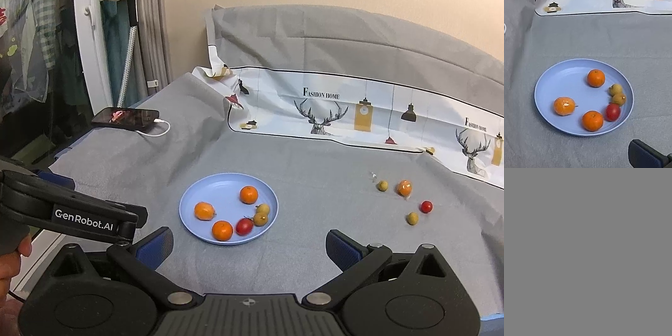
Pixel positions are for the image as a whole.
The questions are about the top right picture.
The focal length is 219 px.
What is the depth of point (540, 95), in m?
0.439
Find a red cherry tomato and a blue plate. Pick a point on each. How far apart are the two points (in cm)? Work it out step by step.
Red cherry tomato: at (613, 112), depth: about 39.3 cm
Blue plate: at (553, 83), depth: about 46.8 cm
Offset in the image plane: about 12.4 cm
Depth offset = 46.8 - 39.3 = 7.5 cm
Total distance = sqrt(offset in the image plane^2 + depth offset^2) = sqrt(12.4^2 + 7.5^2) = 14.5 cm
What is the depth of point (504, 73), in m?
0.424
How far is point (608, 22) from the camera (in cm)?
64.1
